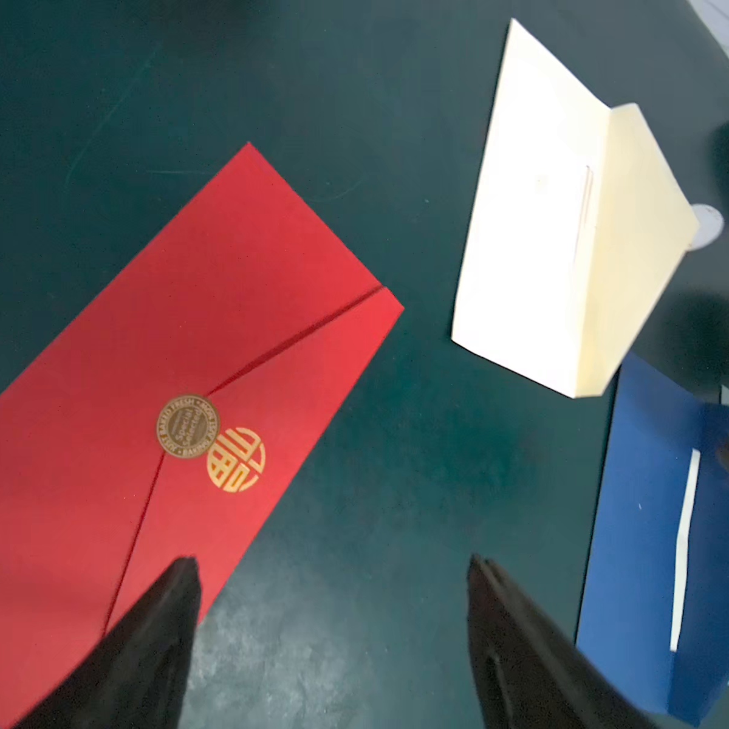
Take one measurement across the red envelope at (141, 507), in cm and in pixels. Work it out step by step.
True size ≈ 10.9 cm
Edges: (13, 382), (222, 586)
Size in the image = √((222 − 13)² + (586 − 382)²) = 292 px
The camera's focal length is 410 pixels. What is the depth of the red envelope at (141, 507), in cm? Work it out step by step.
Distance = focal length × true size / size in the image = 410 × 10.9 / 292 = 15.3 cm
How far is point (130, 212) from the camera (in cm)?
16.9
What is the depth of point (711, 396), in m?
0.348
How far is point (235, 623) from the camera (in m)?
0.172
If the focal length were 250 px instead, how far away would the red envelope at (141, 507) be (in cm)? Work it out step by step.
Distance = focal length × true size / size in the image = 250 × 10.9 / 292 = 9.3 cm
